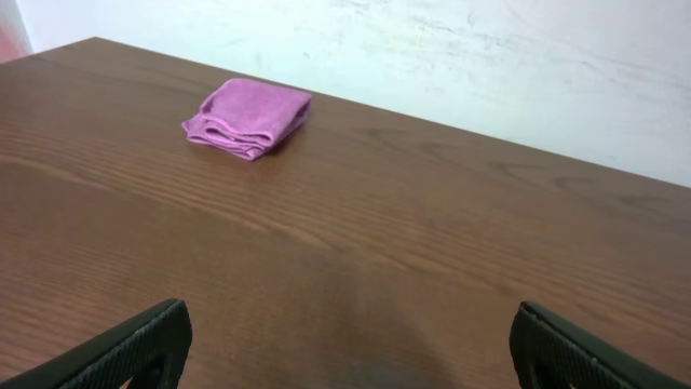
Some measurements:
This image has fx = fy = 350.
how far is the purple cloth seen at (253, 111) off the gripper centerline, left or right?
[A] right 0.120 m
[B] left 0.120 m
B
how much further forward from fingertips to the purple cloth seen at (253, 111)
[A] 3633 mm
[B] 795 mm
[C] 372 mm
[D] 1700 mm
C
